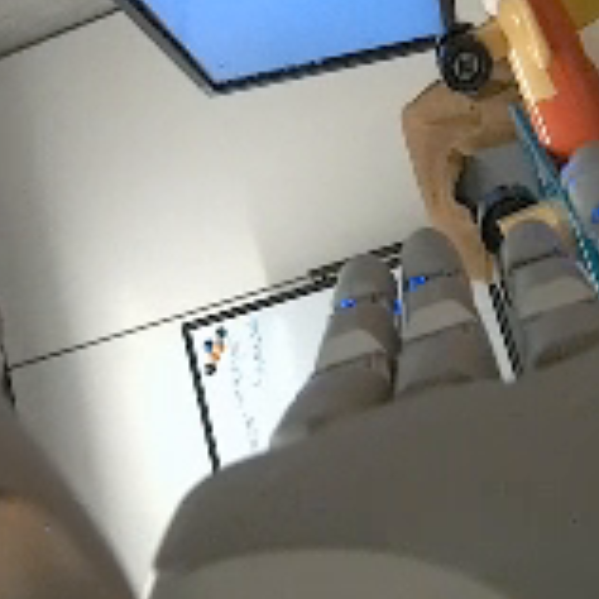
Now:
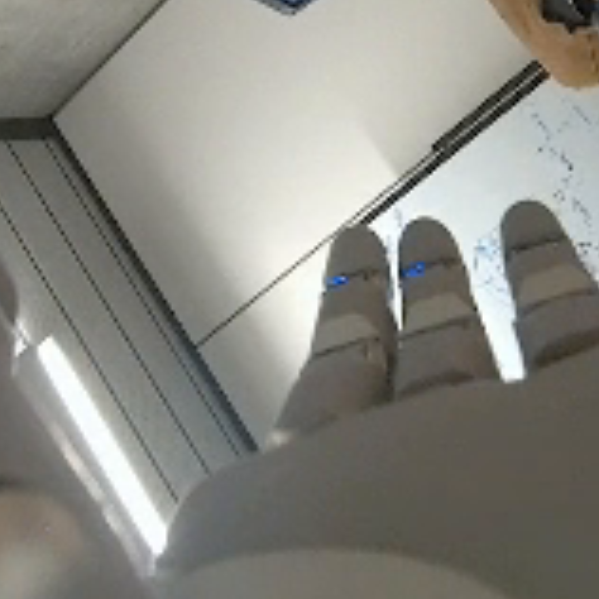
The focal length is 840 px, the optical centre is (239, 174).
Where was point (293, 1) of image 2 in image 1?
[216, 84]
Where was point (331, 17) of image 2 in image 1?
[249, 113]
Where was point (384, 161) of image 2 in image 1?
[261, 266]
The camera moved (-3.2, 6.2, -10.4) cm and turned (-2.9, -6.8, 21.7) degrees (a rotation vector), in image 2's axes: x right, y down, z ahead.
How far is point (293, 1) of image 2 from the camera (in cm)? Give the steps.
Match in image 1: (216, 84)
Lens distortion: small, but non-square pixels can throw off triangulation
Depth ≈ 132.0 cm
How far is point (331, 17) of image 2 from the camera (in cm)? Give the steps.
Match in image 1: (249, 113)
Lens distortion: small, but non-square pixels can throw off triangulation
Depth ≈ 249.5 cm
